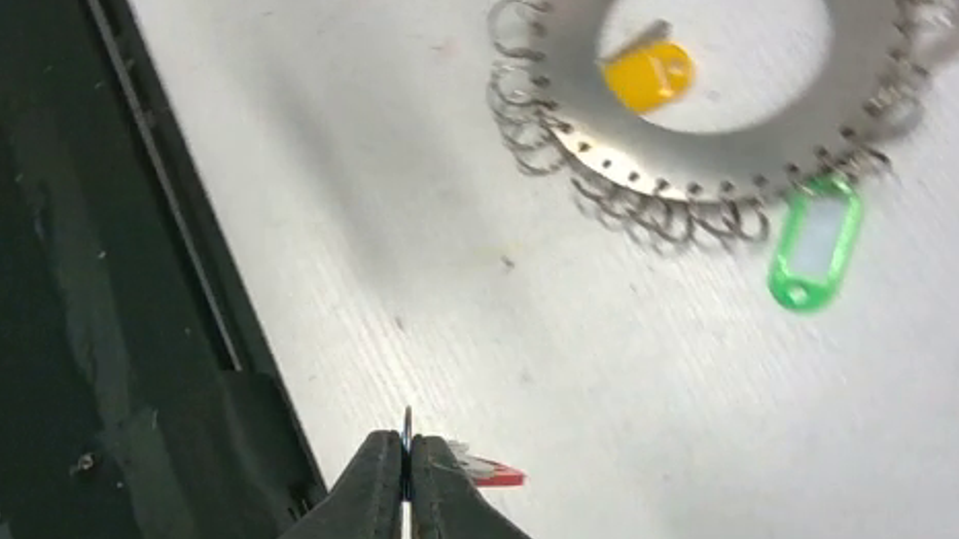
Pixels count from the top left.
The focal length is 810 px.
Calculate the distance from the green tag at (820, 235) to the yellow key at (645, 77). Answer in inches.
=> 3.5
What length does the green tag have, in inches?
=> 2.0
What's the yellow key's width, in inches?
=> 1.2
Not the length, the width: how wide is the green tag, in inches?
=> 0.9
